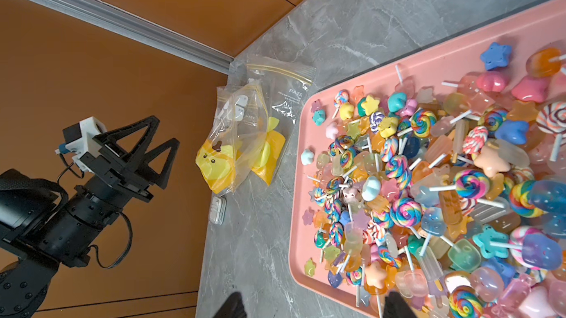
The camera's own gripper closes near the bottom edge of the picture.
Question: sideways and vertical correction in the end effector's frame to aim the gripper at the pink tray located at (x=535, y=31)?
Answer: The alignment correction needed for the pink tray located at (x=535, y=31) in the gripper frame is 18.7 cm to the right and 6.8 cm up.

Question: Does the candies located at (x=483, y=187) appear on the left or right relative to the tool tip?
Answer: Relative to the end effector, the candies located at (x=483, y=187) falls on the right.

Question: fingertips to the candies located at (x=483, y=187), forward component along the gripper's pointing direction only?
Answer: The axial distance from the jaws to the candies located at (x=483, y=187) is 11.5 cm.

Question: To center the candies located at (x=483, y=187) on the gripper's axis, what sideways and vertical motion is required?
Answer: Aligning the claw with the candies located at (x=483, y=187) in the gripper's frame takes 12.8 cm to the right and 3.0 cm down.

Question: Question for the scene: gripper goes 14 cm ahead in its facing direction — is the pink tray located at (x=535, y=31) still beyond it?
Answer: Yes

